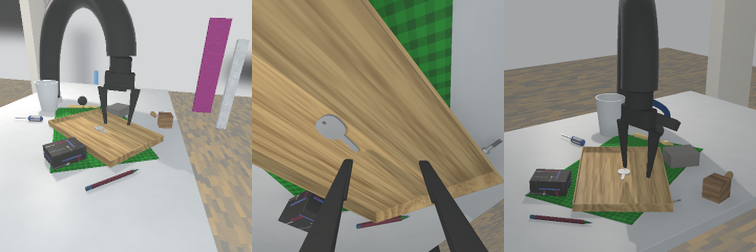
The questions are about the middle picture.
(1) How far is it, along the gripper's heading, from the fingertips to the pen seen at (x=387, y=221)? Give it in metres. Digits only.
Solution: 0.020
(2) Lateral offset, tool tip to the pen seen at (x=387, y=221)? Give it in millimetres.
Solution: right by 18
